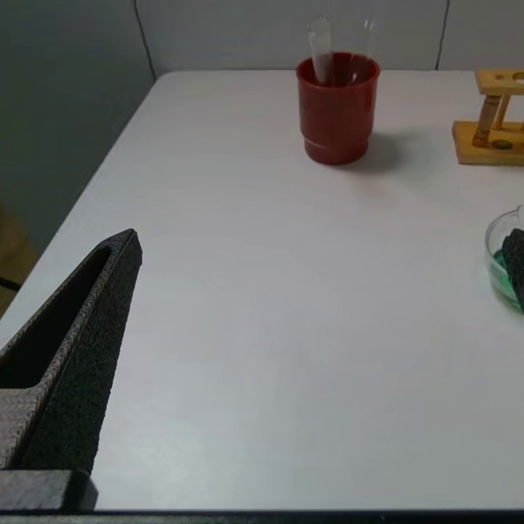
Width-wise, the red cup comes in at 7 centimeters.
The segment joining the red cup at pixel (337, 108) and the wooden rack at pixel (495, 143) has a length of 18 centimeters.
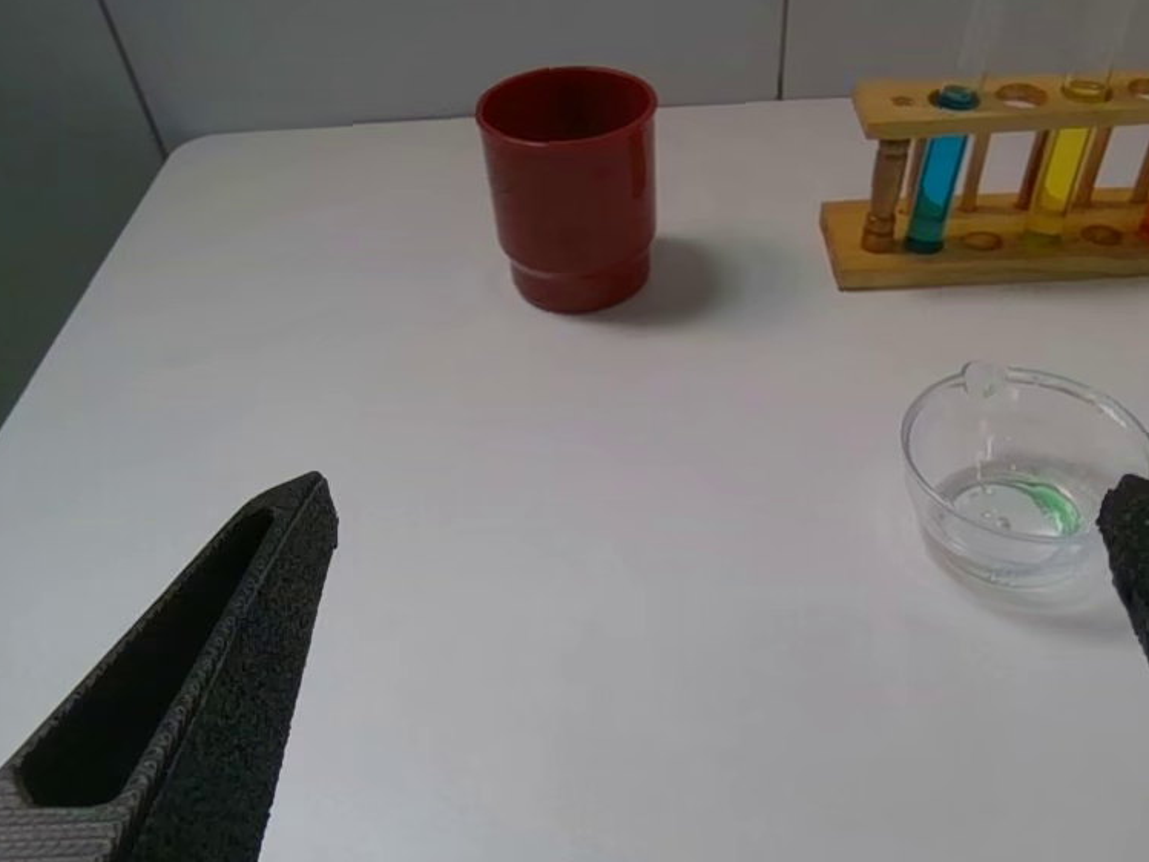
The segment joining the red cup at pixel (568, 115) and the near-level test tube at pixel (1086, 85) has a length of 24 centimeters.
